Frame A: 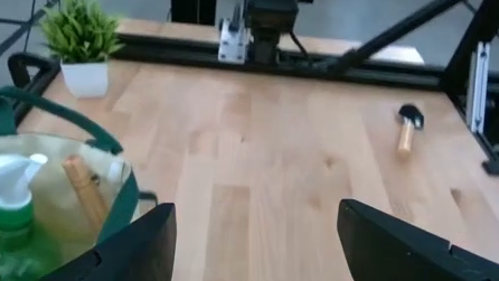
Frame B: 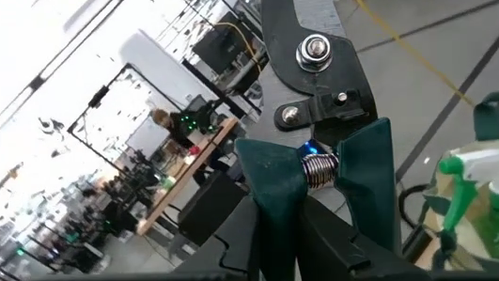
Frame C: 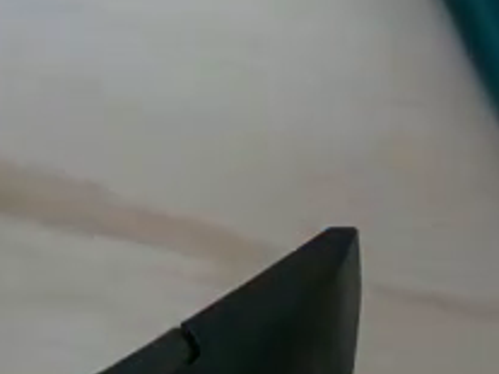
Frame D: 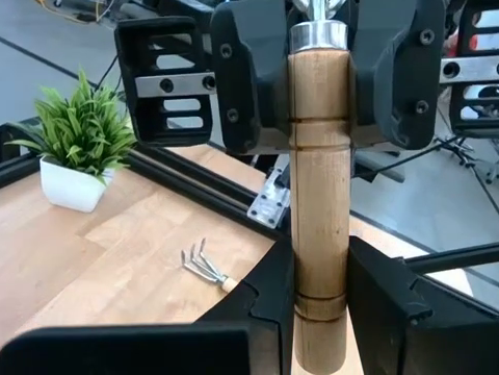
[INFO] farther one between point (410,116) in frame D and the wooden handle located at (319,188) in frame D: Point (410,116) in frame D.
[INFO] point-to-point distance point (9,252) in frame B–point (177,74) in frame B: 129.5 inches.
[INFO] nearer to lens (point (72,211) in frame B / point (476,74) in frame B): Point (476,74) in frame B.
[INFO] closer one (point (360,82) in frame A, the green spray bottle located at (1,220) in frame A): The green spray bottle located at (1,220) in frame A.
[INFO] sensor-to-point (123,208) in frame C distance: 7.1 inches.
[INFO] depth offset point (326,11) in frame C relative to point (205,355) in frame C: 3.6 inches.
